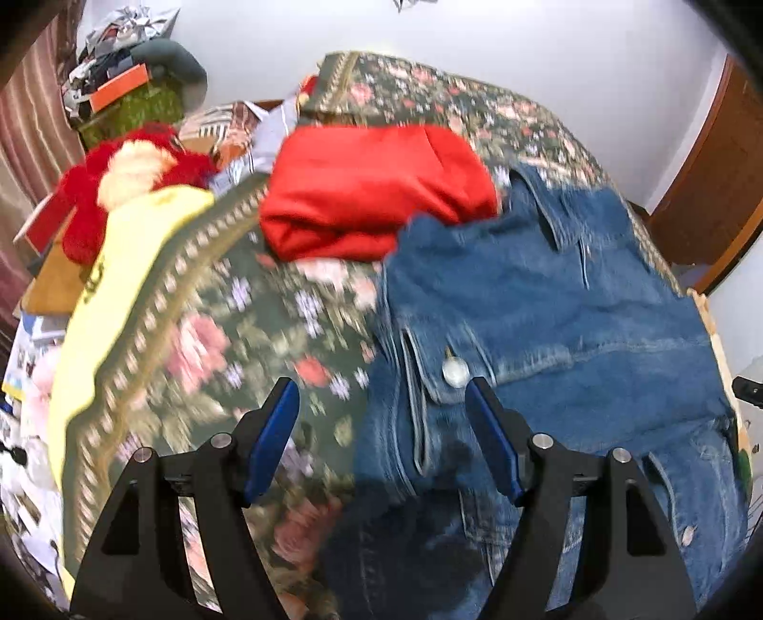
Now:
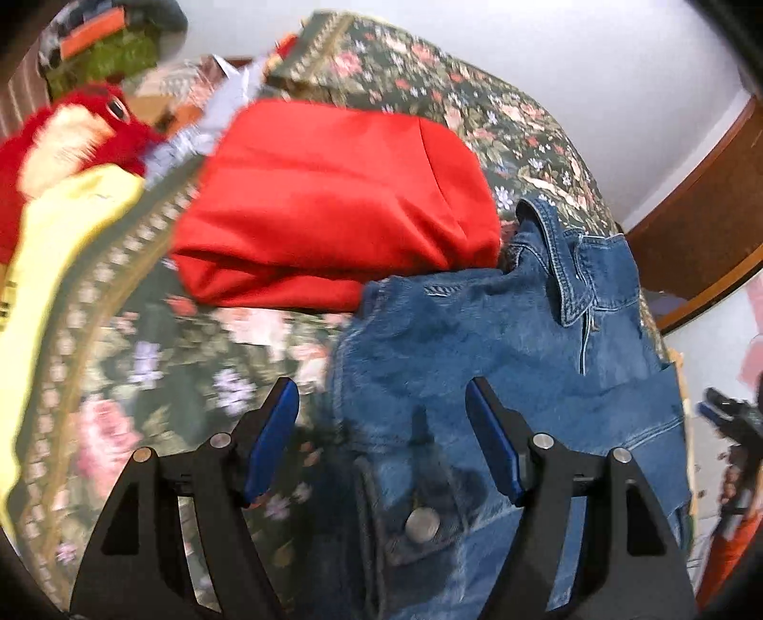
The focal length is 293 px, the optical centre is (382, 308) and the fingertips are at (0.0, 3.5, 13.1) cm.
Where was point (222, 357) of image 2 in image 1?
[299, 288]
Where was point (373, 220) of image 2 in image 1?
[400, 192]
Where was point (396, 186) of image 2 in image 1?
[413, 170]
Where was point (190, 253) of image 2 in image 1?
[273, 218]
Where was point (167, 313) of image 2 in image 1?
[254, 263]
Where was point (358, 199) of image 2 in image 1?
[387, 180]
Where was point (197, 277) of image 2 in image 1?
[279, 234]
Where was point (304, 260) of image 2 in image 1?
[354, 221]
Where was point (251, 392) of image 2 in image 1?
[321, 309]
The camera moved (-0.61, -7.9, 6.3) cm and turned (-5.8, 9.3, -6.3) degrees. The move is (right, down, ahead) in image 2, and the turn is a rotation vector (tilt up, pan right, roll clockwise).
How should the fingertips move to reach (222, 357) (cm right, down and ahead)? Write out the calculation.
In image 1: (299, 288)
Lens distortion: large, but it mostly cancels out here
Corrected for the turn = (299, 288) rotated by (5.8, -9.3, 6.3) degrees = (248, 243)
Shift in y = 243 - 357 = -114 px
Pixels from centre = 243 - 308 = -65 px
Depth = (focal length · move down - pixels from centre · move ahead) / shift = (293 · (-7.9) - (-65) · 6.3) / (-114) = (-2314.7 - (-409.5)) / (-114) = -1905.2 / (-114) = 16.7 cm
Right of the camera ≈ -10.3 cm
Down from the camera ≈ 3.2 cm
Offset = (right, down, depth) - fingertips = (-10.3, 3.2, 16.7) - (0.0, 3.5, 13.1) = (-10.3, -0.3, 3.6) cm
Between the fingers? no
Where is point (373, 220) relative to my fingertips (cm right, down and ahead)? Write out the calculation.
In image 1: (400, 192)
Lens distortion: too large to triangulate
Depth ≈ 18.6 cm
Right of the camera ≈ -0.6 cm
Down from the camera ≈ -5.8 cm
Offset = (right, down, depth) - fingertips = (-0.6, -5.8, 18.6) - (0.0, 3.5, 13.1) = (-0.6, -9.3, 5.5) cm
Between the fingers? no
